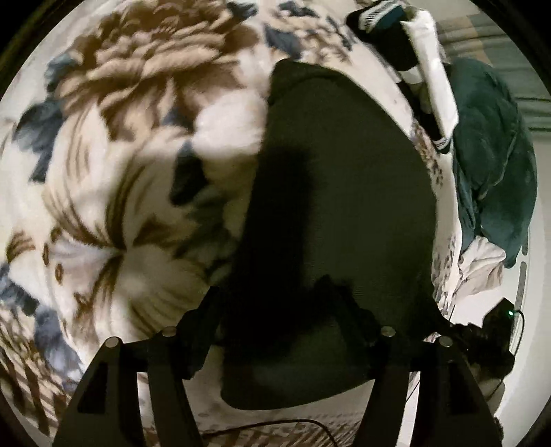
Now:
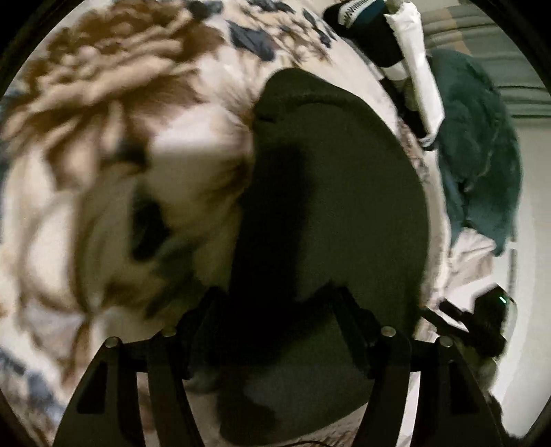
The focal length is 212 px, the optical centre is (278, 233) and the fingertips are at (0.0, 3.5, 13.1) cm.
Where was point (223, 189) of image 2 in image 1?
[253, 157]
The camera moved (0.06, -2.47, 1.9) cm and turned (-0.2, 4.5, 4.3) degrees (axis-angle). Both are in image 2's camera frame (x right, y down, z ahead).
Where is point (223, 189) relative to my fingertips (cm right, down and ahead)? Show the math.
Match in image 1: (253, 157)
Lens distortion: too large to triangulate
Depth by eye ≈ 11.1 cm
Right of the camera ≈ -3.0 cm
Down from the camera ≈ -2.4 cm
Offset = (right, down, depth) - fingertips = (-3.0, -2.4, 11.1) - (0.0, 3.5, 13.1) = (-3.0, -5.9, -2.0) cm
If I closed now, would that point be between the fingertips? no
